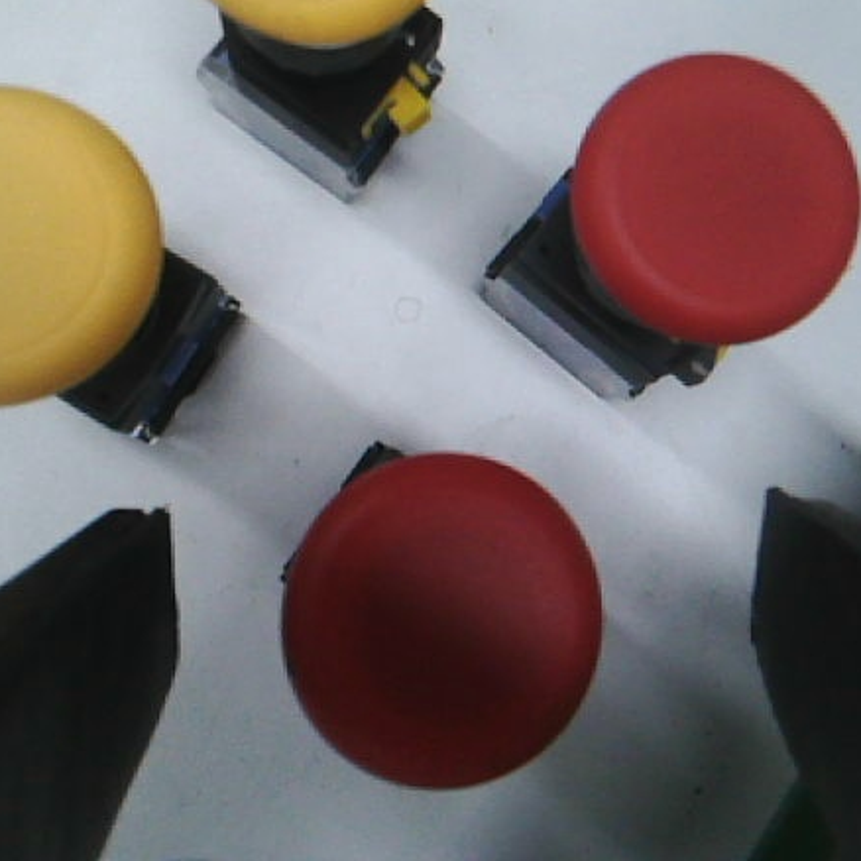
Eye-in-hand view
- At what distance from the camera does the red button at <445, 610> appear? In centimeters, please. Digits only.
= 11.6
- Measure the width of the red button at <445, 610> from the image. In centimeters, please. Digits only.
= 3.9
